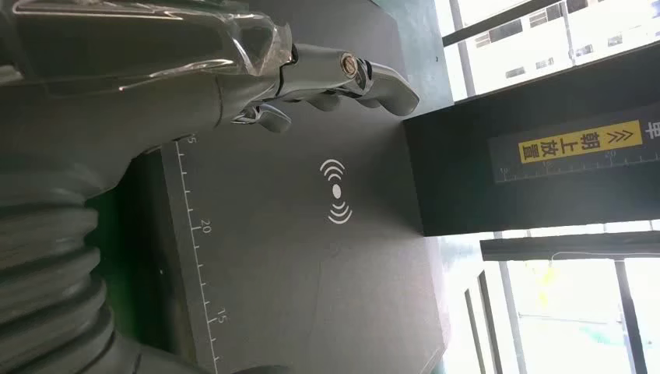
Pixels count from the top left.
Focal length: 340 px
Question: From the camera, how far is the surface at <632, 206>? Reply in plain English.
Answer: The distance from the camera to the surface at <632, 206> is 0.288 m.

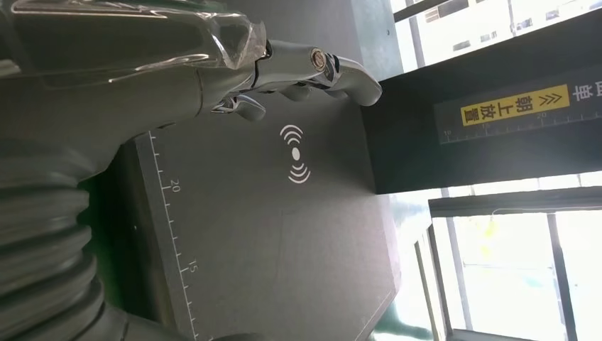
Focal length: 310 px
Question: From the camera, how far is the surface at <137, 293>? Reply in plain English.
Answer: The distance from the camera to the surface at <137, 293> is 0.154 m.

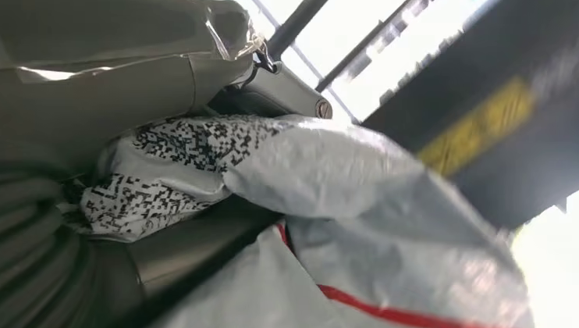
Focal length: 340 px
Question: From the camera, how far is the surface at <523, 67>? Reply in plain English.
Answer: The distance from the camera to the surface at <523, 67> is 0.221 m.

